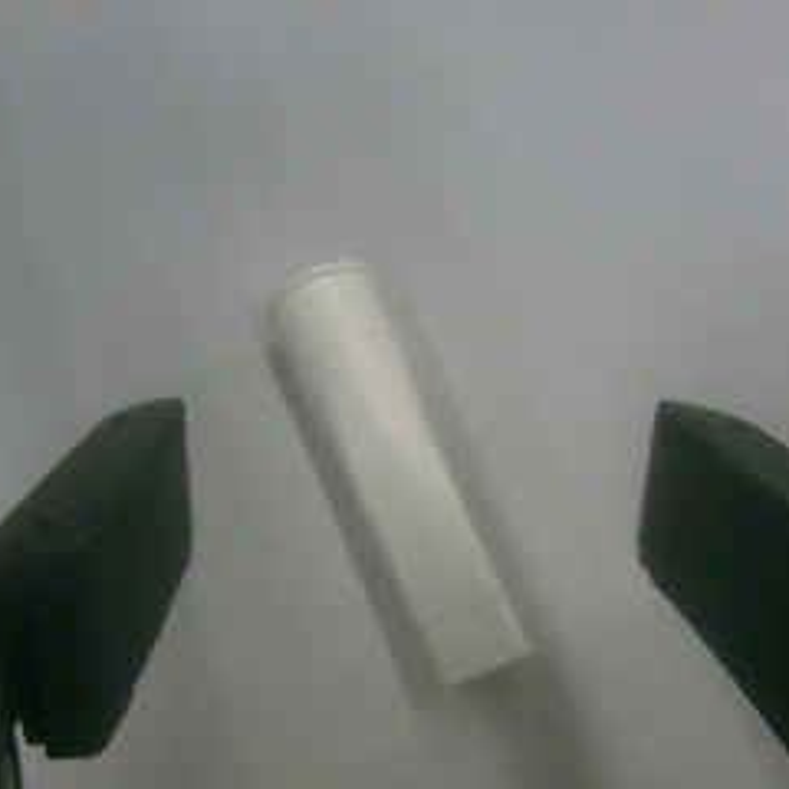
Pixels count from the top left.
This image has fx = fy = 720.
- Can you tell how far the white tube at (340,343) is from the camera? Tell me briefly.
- The depth is 151 millimeters.
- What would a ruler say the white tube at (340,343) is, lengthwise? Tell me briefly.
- 88 millimeters end to end.
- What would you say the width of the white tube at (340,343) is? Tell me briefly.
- Just about 19 millimeters.
